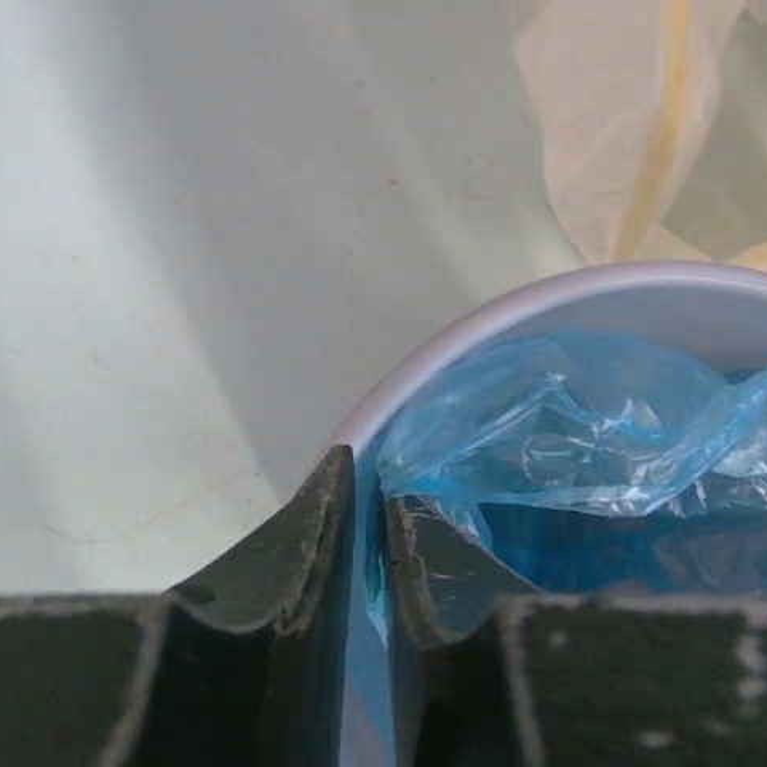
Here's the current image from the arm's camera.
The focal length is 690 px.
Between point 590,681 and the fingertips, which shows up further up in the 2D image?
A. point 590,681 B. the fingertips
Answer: B
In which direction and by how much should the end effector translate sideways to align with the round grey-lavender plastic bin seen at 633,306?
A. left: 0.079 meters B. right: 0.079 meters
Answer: B
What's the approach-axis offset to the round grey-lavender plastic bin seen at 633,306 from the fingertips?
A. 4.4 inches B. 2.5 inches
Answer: B
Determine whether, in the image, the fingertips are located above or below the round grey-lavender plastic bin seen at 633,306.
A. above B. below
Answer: B
